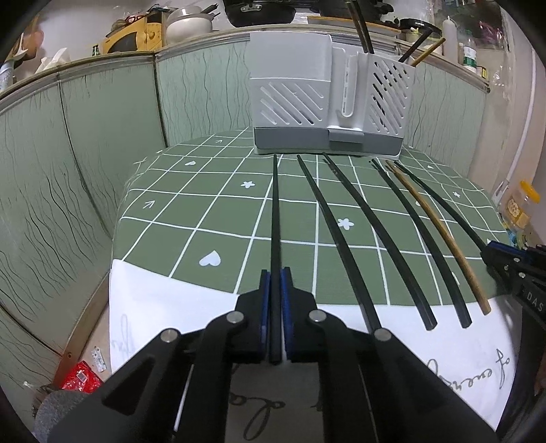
The green checked tablecloth at (204, 211) lies at roughly one hundred eighty-five millimetres from the camera.
The distance between the camera and pixel (377, 66) comes out to one hundred ninety-five millimetres.
Between pixel (125, 230) and pixel (324, 49), the more distant from the lens is pixel (324, 49).
The difference in camera distance, pixel (99, 240) minus pixel (408, 174), is two hundred sixty-three millimetres.
The depth of pixel (156, 203) is one hundred ninety-five millimetres.
The distance of the green checked tablecloth at (204, 211) from pixel (377, 66) is about two hundred eighty-seven millimetres.
A straight line from pixel (156, 203) to pixel (341, 154) would be two hundred fifty-six millimetres long.
Pixel (341, 154) appears at a camera distance of two hundred eighty-nine millimetres.
